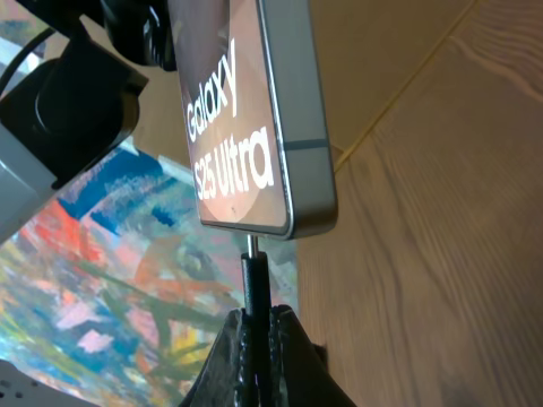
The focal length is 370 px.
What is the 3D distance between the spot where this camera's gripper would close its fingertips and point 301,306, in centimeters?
56.8

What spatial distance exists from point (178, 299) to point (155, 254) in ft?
0.587

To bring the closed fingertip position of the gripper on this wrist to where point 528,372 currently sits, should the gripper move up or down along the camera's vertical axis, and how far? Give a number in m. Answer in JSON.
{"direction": "down", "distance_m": 0.090}

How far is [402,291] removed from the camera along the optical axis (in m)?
0.437

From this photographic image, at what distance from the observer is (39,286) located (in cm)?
106.7

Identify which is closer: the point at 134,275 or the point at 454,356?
the point at 454,356

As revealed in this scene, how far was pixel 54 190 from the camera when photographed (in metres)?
0.215

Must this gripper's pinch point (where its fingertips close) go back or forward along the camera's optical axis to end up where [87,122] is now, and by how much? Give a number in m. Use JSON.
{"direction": "forward", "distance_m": 0.105}

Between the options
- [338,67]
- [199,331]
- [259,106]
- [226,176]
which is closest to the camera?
[259,106]

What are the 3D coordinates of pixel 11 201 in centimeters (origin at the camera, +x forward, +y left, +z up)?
(20.9, 15.5, 0.1)

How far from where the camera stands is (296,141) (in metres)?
0.056

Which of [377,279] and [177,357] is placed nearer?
[377,279]

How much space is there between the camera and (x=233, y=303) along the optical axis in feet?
3.488

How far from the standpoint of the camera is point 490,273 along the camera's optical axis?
0.345 m

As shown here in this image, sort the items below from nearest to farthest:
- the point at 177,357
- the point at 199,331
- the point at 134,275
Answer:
the point at 134,275 → the point at 199,331 → the point at 177,357

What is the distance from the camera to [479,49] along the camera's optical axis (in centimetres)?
51.6

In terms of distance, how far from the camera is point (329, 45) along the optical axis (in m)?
0.636

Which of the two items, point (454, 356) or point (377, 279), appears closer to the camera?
point (454, 356)

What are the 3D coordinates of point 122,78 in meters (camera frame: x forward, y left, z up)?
(0.199, 0.083, 0.070)

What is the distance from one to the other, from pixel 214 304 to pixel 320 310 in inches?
22.26

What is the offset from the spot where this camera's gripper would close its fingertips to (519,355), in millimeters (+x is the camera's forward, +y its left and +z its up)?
(195, -195, -82)

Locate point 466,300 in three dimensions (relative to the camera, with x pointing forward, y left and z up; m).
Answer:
(0.354, -0.182, -0.091)

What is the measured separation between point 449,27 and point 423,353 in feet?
1.700

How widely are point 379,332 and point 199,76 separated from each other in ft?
1.359

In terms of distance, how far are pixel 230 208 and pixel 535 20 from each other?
0.526 metres

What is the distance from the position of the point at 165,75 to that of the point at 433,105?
464 mm

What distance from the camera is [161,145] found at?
0.763 metres
